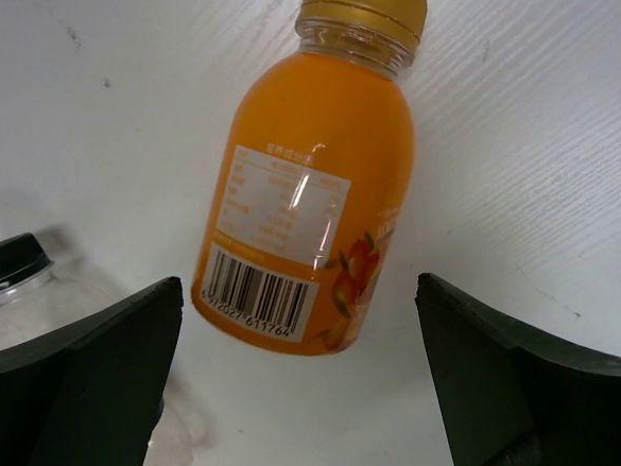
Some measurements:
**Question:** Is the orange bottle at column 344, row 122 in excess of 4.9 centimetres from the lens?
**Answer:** Yep.

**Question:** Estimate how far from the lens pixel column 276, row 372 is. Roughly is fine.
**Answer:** Roughly 23 centimetres.

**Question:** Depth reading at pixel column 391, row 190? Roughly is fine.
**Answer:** Roughly 13 centimetres.

